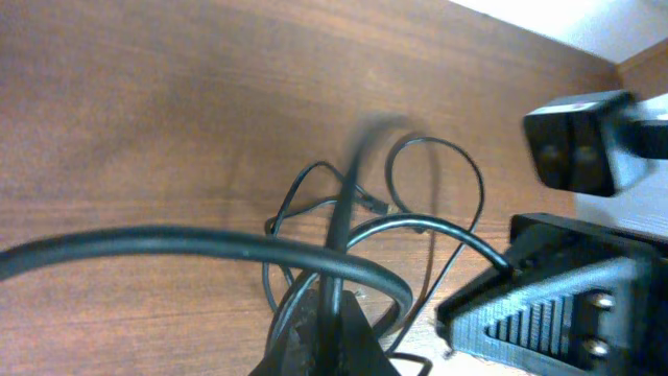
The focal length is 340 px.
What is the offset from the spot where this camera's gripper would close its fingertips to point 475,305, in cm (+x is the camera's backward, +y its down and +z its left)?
(-4.0, 1.3, -5.7)

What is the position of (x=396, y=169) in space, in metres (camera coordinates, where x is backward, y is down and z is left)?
(-0.428, -0.024, -0.076)

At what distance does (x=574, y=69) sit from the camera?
72.2 centimetres

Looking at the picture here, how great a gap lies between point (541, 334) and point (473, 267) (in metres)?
0.31

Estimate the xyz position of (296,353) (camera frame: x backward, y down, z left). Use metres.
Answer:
(-0.061, 0.030, 0.007)

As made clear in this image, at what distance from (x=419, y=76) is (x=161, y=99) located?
34.9 cm

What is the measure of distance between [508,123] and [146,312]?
1.861 feet

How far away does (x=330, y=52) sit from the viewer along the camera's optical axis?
0.44 m

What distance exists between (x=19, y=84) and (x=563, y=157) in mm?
405

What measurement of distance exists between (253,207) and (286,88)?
15.0 cm

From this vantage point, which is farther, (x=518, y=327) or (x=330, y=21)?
(x=330, y=21)

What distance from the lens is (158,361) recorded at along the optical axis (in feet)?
0.88

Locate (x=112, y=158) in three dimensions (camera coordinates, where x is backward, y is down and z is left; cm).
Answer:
(-29.7, -2.7, 19.7)

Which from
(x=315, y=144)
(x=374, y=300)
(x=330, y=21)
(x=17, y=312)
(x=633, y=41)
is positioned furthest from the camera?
(x=633, y=41)

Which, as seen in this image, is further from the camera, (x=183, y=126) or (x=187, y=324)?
(x=183, y=126)

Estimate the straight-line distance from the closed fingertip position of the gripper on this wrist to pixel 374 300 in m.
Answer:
0.28

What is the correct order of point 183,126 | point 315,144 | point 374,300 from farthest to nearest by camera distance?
point 315,144
point 374,300
point 183,126

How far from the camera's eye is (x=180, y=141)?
1.072 feet

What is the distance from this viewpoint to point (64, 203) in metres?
0.27

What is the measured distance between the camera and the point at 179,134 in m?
0.33

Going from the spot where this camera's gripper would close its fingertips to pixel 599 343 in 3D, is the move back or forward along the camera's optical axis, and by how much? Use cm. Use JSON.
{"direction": "forward", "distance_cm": 3.9}

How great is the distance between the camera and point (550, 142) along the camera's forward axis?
0.554 feet

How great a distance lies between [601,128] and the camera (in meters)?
0.14

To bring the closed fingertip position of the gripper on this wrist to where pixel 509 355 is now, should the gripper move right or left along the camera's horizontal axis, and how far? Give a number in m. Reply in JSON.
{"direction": "right", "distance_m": 0.072}

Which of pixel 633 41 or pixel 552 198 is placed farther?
pixel 633 41

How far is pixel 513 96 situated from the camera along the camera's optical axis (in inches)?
23.23

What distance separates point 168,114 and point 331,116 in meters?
0.18
